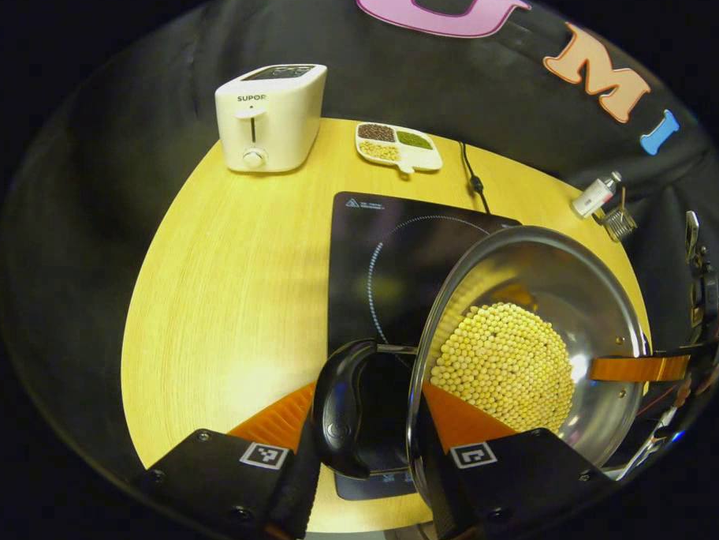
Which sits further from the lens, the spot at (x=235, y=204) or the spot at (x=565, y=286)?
spot at (x=235, y=204)

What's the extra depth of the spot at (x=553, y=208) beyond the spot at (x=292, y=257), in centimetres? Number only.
16.0

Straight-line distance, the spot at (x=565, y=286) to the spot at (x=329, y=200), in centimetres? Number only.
30.1

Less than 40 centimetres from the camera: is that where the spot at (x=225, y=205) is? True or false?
True.

